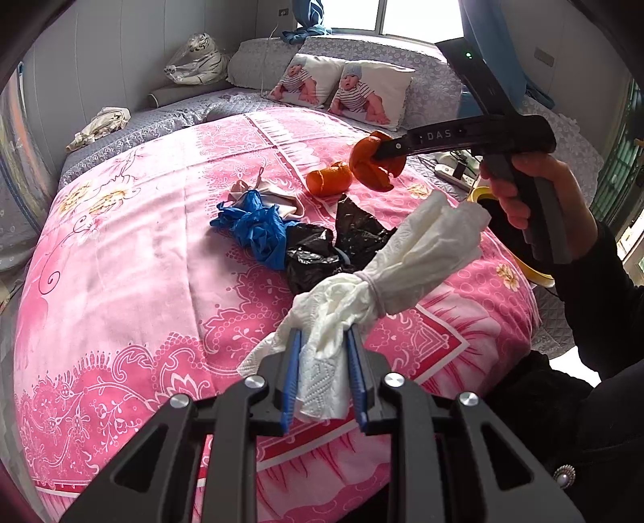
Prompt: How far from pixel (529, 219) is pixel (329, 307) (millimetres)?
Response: 201

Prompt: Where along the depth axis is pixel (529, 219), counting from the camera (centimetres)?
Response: 16.1

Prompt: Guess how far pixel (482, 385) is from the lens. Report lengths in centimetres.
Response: 15.5

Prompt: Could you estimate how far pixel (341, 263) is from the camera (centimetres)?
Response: 19.6

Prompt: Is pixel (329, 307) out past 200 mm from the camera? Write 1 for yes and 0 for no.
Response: 0

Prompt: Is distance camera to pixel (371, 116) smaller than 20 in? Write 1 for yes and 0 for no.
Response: 0

